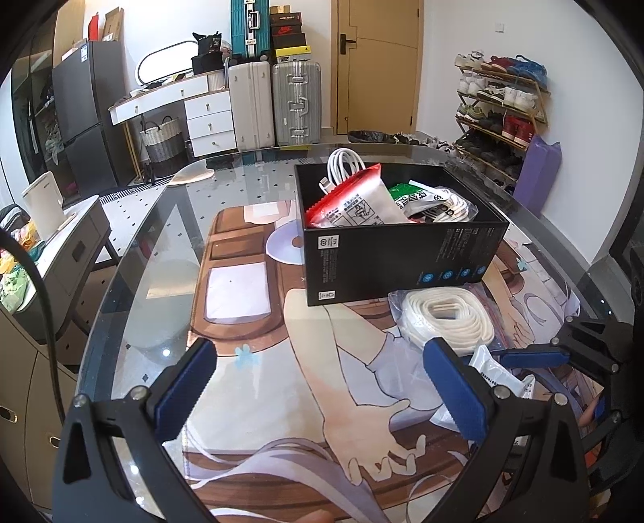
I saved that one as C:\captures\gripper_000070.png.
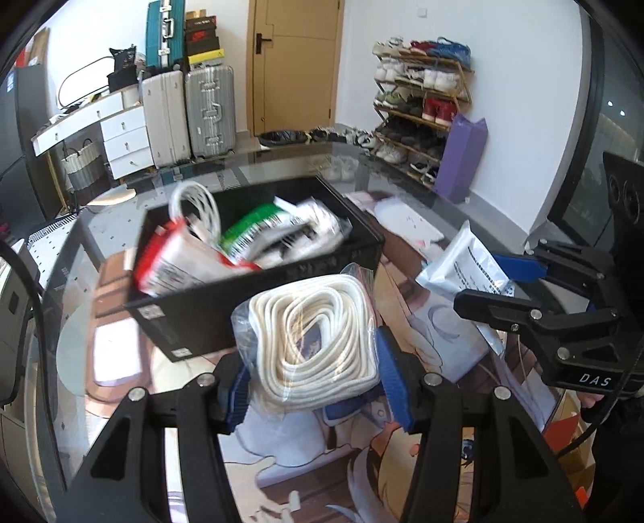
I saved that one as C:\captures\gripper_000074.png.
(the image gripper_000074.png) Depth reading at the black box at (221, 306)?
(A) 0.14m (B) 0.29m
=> A
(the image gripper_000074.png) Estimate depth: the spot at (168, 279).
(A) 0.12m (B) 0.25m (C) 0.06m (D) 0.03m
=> A
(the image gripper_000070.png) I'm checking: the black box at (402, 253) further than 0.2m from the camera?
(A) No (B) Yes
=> A
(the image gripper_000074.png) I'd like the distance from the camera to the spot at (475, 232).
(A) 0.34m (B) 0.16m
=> A
